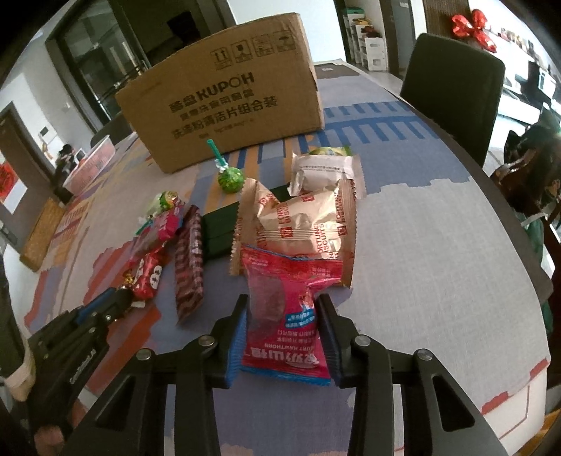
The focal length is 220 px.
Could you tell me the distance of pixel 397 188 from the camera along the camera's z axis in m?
0.16

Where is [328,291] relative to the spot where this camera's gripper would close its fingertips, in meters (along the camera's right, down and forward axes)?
(0.028, -0.005, 0.005)

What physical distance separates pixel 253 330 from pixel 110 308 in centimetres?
13.0

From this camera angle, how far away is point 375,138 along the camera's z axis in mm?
209

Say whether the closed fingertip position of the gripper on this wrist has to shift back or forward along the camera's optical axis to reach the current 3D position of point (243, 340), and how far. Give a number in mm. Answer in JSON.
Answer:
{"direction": "back", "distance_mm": 41}

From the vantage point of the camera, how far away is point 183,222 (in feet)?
0.60

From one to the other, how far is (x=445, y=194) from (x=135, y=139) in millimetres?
800

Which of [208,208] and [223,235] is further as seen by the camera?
[208,208]

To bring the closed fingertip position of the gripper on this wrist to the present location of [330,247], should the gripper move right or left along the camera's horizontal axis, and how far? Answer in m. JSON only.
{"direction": "right", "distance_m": 0.024}

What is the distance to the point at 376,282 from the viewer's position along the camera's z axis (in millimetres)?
129

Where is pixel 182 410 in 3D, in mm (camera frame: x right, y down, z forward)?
(-27, 46, 40)

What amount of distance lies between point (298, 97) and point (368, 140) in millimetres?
90

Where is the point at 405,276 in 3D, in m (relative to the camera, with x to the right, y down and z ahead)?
(0.080, 0.023, 0.125)

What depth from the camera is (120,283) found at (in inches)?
7.42

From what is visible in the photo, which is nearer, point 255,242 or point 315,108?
point 255,242

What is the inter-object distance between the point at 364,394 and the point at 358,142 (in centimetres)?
23.2

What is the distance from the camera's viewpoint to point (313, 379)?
3.79 inches

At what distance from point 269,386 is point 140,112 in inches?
11.89

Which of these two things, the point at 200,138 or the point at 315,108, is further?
the point at 200,138

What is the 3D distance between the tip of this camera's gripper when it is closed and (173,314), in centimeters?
9.6

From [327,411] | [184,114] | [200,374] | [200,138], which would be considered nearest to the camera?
[200,374]

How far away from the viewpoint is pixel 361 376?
0.195ft

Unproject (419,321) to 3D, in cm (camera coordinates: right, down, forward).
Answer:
(8.3, 4.9, 10.7)

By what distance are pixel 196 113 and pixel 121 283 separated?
211 mm

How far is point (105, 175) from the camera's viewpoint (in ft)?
1.44

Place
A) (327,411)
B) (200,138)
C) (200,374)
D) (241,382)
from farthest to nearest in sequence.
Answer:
1. (200,138)
2. (241,382)
3. (327,411)
4. (200,374)

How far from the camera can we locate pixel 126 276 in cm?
17.6
